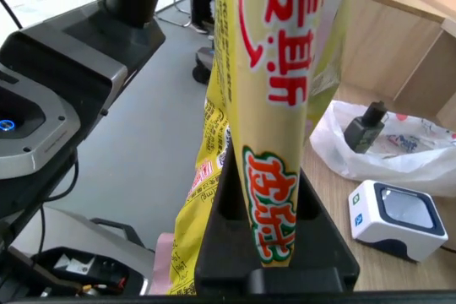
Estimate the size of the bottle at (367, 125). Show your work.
Real span ≈ 9.6 cm
Opposite edges: (349, 147), (384, 106)
Span in pixels = √((384 - 349)² + (147 - 106)²) = 54 px
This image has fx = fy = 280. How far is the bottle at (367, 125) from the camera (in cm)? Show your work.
Depth = focal length · real span / span in pixels = 280 · 9.6 / 54 = 49.8 cm
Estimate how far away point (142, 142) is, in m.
1.536
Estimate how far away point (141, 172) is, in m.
1.377
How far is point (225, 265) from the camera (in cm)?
6.7
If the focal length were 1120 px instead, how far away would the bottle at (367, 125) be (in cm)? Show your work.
Depth = focal length · real span / span in pixels = 1120 · 9.6 / 54 = 199.1 cm
